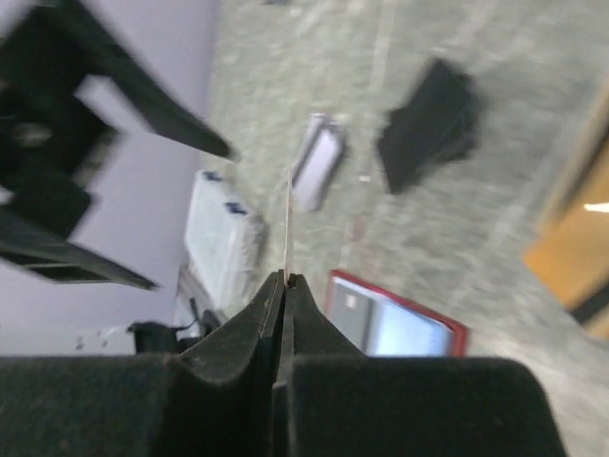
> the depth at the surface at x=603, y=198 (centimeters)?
20.4 cm
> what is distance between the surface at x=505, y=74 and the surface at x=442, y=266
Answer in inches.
5.3 in
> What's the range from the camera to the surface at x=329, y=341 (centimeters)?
8.5 cm
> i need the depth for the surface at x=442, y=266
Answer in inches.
12.0 in
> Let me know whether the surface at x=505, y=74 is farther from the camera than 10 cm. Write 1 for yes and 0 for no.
1
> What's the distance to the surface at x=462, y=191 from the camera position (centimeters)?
29.4 cm
